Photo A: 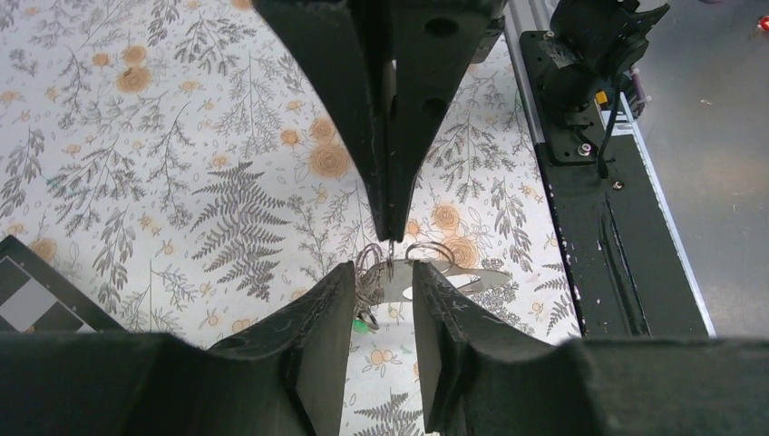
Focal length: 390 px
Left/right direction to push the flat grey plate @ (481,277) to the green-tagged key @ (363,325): left.
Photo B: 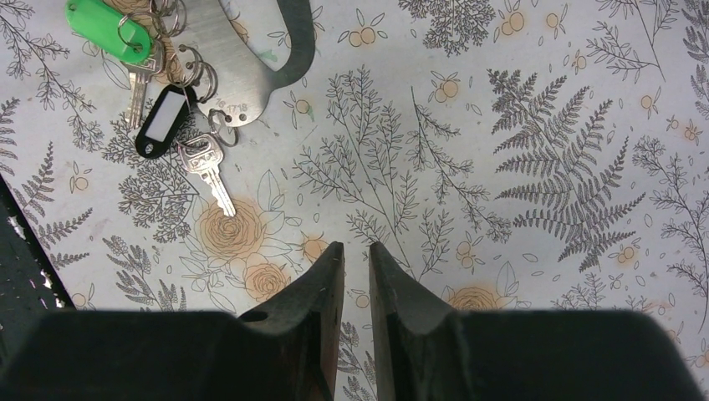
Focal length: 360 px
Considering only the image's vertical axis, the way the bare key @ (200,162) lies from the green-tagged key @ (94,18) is down.
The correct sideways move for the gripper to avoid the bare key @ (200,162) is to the right.
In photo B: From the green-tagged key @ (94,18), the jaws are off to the right as seen in the photo.
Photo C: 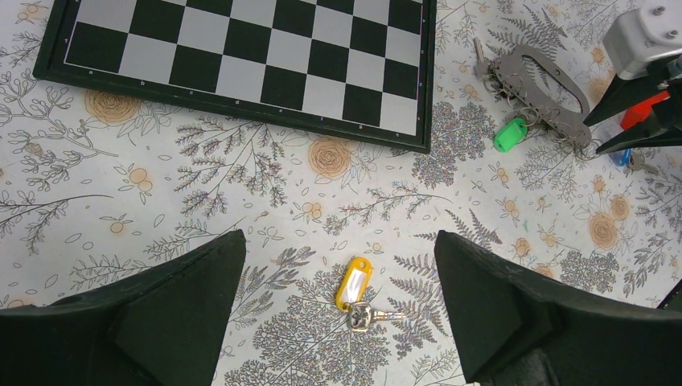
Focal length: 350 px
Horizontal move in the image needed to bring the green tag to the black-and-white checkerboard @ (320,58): left.
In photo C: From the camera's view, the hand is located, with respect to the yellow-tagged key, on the left.
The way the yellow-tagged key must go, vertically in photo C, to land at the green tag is up.
